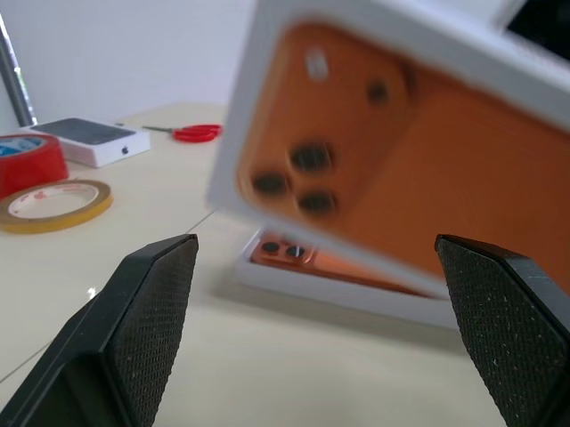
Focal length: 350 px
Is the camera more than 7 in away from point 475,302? no
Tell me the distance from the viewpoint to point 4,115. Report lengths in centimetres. 78.3 cm, roughly.
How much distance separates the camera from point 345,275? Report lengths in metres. About 0.241 m.
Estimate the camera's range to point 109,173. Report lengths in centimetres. I'd say 44.9 cm.
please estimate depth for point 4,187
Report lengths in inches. The depth is 15.0 in.
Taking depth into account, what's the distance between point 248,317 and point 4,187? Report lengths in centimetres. I get 33.6 cm.
